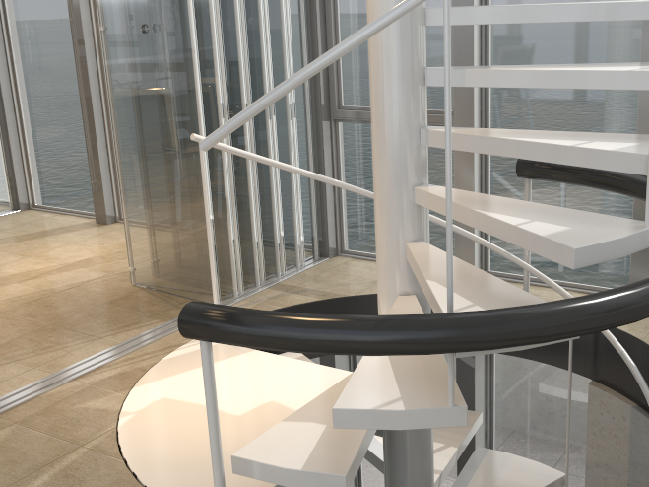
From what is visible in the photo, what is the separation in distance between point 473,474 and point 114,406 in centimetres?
180

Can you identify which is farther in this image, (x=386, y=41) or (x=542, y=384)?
(x=542, y=384)

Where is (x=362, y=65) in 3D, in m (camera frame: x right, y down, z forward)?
(0.21, -0.95, 4.68)

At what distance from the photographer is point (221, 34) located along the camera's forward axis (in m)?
4.11

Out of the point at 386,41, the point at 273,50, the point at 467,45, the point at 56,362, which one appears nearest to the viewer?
the point at 386,41

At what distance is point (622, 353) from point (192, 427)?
1.80 metres

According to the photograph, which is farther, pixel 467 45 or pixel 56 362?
pixel 467 45

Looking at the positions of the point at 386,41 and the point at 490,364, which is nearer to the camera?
the point at 386,41

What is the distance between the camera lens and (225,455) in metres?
2.92

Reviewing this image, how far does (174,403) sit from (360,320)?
1433 millimetres

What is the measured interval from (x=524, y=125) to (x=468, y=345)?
2.38 m

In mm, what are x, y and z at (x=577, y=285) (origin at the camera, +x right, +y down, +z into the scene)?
(1259, 208, 4270)

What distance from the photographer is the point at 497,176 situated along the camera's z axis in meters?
4.38

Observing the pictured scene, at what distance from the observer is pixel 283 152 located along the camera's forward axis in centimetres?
468

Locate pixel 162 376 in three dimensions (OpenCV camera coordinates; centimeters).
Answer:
(-65, 53, 358)

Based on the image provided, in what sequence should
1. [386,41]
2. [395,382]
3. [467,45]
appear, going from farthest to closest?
1. [467,45]
2. [386,41]
3. [395,382]

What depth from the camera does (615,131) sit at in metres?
3.98

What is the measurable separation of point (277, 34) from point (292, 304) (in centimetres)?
138

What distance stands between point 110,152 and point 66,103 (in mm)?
508

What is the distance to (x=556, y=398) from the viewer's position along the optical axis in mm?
4583

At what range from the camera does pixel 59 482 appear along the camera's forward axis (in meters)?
2.83

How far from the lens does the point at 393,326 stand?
2.09m

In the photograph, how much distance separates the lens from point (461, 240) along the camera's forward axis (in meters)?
4.46
